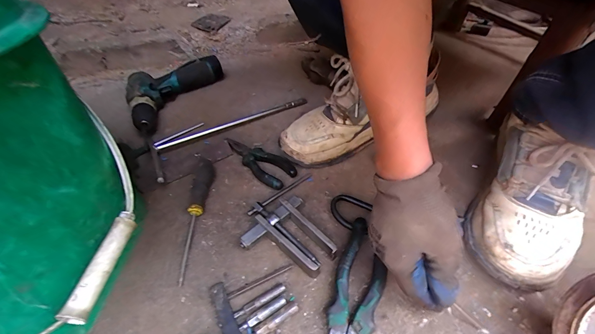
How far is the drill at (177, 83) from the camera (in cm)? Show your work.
Opposite edges: (133, 125), (217, 57)
Physical size across the view ≈ 22.3 cm
Apparent size = √((217 - 133)² + (125 - 57)²) = 108 px
Focal length ≈ 290 px
Distance from the camera = focal length · physical size / apparent size = 290 · 22.3 / 108 = 59.9 cm
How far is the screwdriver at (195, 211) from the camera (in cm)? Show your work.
Opposite edges: (213, 164), (178, 284)
Physical size across the view ≈ 17.6 cm
Apparent size = √((213 - 178)² + (284 - 164)²) = 125 px
Distance from the camera = focal length · physical size / apparent size = 290 · 17.6 / 125 = 40.8 cm
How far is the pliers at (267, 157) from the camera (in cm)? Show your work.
Opposite edges: (224, 139), (296, 175)
Physical size across the view ≈ 13.3 cm
Apparent size = √((296 - 224)² + (175 - 139)²) = 80 px
Distance from the camera = focal length · physical size / apparent size = 290 · 13.3 / 80 = 48.2 cm
